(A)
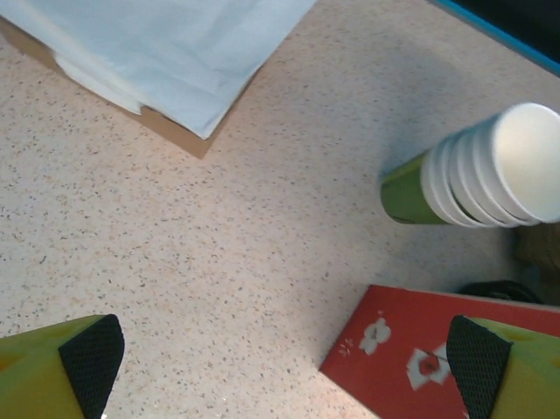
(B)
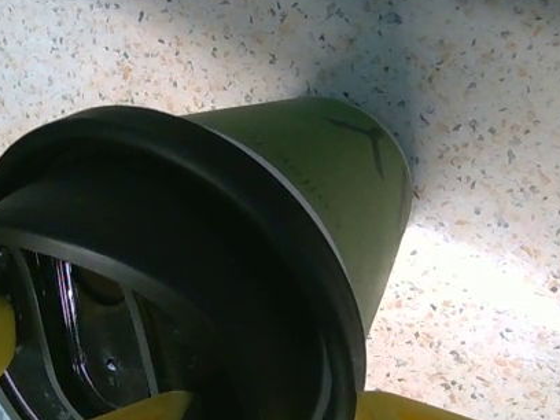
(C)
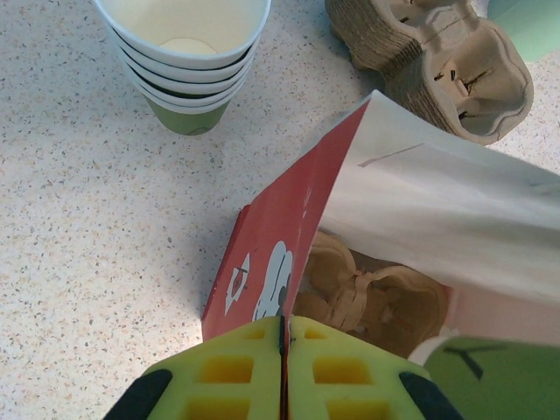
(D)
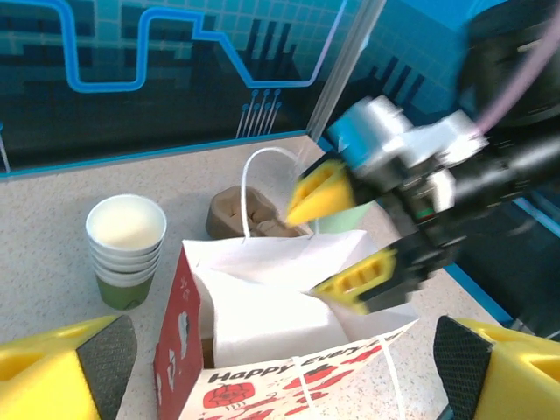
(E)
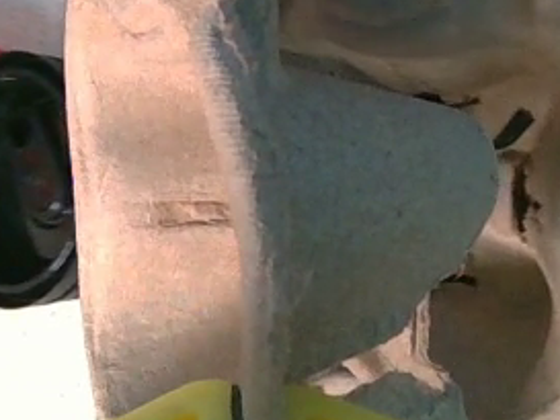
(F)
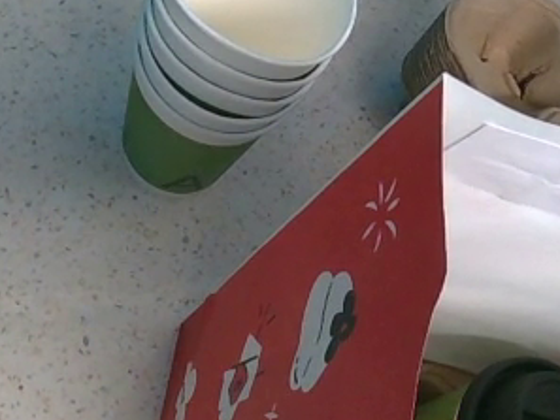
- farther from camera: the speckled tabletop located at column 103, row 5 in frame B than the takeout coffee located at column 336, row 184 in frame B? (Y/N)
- Y
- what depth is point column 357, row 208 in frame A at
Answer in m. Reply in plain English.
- About 0.391 metres from the camera.
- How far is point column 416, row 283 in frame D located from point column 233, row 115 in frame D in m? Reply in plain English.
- I get 0.716 metres.
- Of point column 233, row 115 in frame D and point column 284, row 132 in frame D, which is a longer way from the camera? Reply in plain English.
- Point column 284, row 132 in frame D, by depth.
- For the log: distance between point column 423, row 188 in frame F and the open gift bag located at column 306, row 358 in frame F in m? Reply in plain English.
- approx 0.069 metres
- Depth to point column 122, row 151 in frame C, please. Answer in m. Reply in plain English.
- Roughly 0.311 metres from the viewpoint.
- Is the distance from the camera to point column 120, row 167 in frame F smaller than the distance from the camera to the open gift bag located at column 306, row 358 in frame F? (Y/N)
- N
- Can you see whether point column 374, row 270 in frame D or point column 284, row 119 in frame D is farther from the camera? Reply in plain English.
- Point column 284, row 119 in frame D, I'd say.
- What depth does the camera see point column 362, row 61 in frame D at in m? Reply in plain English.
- The depth is 0.909 metres.
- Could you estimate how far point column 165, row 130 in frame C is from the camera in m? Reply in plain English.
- Point column 165, row 130 in frame C sits about 0.323 metres away.
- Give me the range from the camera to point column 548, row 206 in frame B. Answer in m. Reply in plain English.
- 0.168 metres from the camera.
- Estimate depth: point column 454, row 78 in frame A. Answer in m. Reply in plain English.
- It's 0.464 metres away.
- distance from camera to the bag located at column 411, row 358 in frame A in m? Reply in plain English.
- 0.260 metres from the camera.
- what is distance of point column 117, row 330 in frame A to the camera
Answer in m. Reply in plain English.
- It's 0.092 metres away.
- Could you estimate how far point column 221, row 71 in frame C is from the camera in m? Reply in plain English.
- That's 0.181 metres.
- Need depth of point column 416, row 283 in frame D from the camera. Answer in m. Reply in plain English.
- Approximately 0.232 metres.
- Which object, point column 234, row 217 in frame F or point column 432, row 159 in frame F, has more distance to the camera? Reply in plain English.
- Probably point column 234, row 217 in frame F.
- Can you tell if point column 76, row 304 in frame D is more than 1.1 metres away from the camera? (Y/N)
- N
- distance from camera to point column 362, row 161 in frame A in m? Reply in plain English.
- Around 0.402 metres.
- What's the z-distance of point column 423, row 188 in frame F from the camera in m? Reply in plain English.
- Its depth is about 0.189 metres.
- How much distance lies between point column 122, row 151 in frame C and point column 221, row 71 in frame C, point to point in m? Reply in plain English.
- Somewhere around 0.175 metres.
